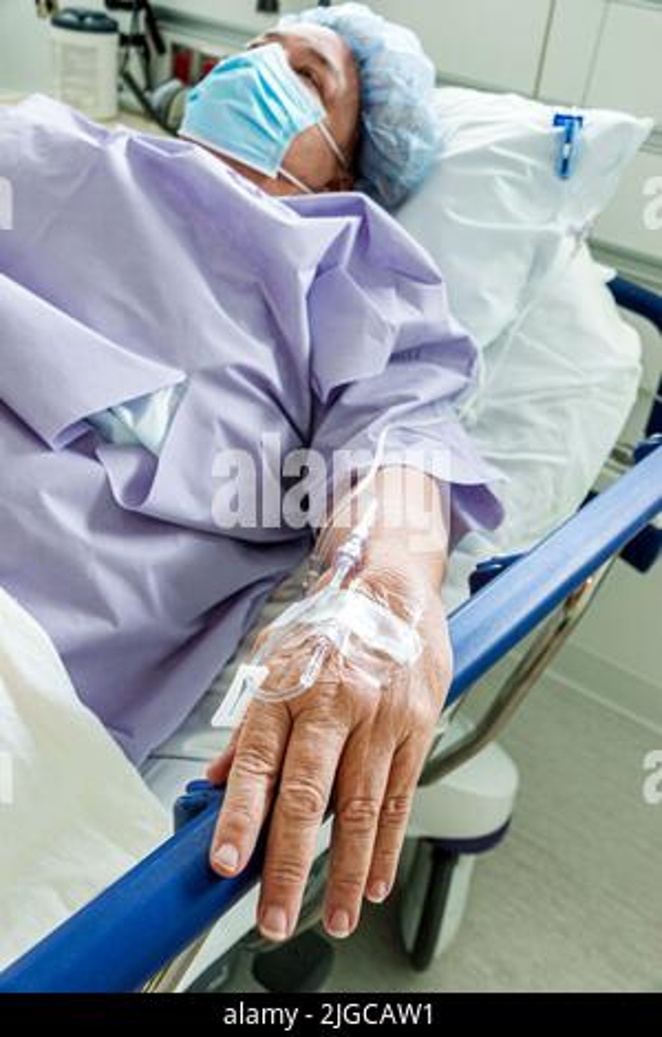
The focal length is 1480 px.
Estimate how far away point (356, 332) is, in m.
1.223
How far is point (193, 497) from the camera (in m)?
1.158
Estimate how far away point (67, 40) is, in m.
1.883
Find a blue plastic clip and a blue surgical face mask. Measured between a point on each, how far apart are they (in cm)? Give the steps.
Blue plastic clip: pixel (568, 142), depth ≈ 138.9 cm
Blue surgical face mask: pixel (254, 111), depth ≈ 132.0 cm
Difference across the image ≈ 29.0 cm
Depth difference = 138.9 - 132.0 = 6.9 cm
Total distance = √(difference across the image² + depth difference²) = √(29.0² + 6.9²) = 29.8 cm
